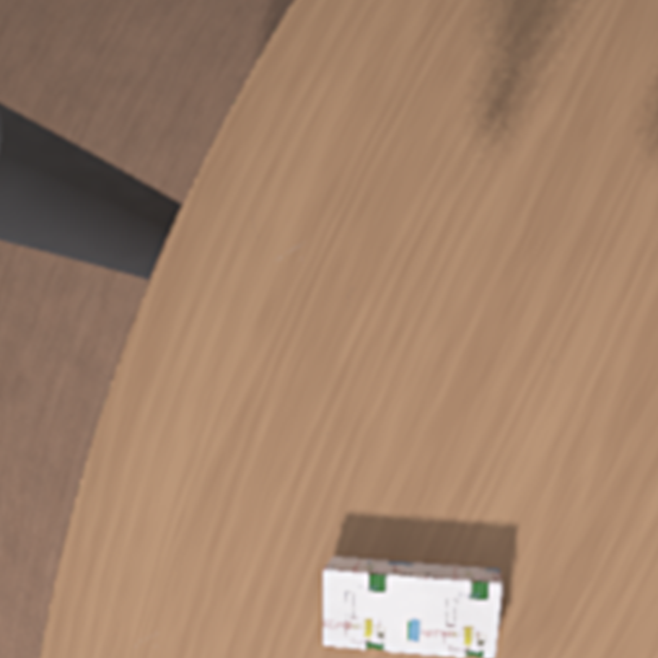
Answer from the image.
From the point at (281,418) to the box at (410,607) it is 12 cm.
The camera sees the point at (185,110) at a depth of 105 cm.
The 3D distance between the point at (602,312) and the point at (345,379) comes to 13 cm.
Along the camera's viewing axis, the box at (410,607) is 29 cm out.
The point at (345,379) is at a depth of 33 cm.
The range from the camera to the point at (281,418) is 33 cm.
